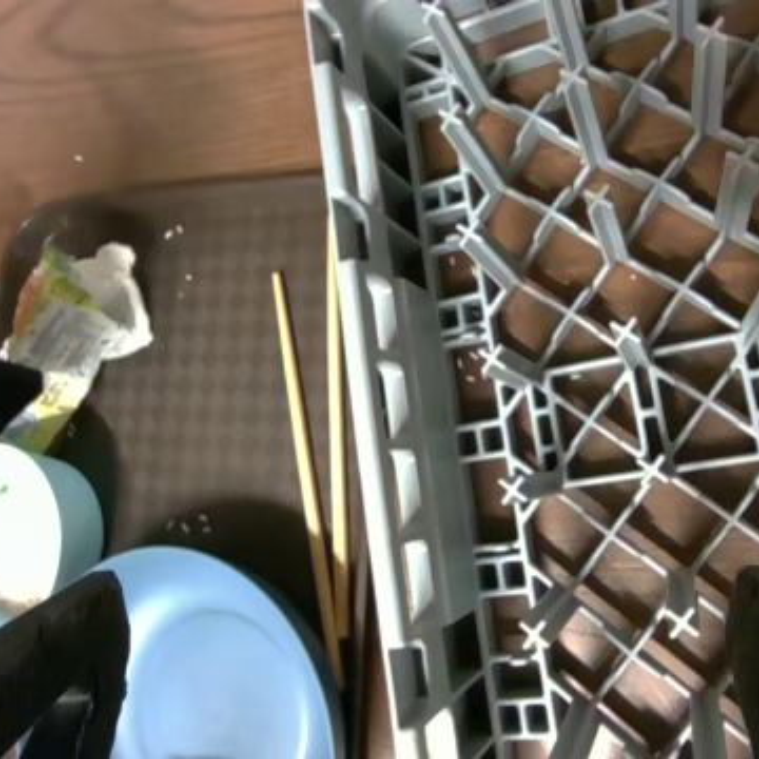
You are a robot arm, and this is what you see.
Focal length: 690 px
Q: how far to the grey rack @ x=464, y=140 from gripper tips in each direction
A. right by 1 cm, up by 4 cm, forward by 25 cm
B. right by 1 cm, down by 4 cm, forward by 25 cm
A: A
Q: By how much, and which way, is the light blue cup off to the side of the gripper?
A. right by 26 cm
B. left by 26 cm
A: B
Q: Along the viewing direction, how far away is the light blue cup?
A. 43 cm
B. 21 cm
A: A
